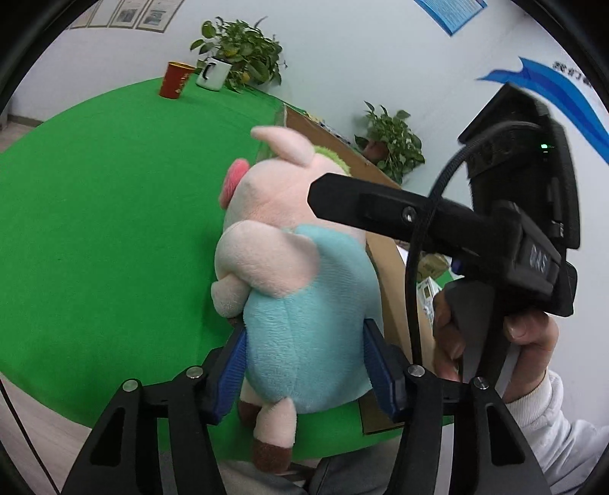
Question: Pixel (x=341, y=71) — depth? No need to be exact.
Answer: 113 cm

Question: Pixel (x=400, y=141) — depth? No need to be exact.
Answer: 121 cm

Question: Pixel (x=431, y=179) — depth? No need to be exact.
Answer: 115 cm

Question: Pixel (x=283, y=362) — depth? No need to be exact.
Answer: 11 cm

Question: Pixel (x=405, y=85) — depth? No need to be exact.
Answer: 117 cm

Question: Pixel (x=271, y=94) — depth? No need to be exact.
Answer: 122 cm

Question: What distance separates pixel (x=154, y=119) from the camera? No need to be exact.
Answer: 34 cm

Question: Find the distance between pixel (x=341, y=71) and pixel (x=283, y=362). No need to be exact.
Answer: 163 cm

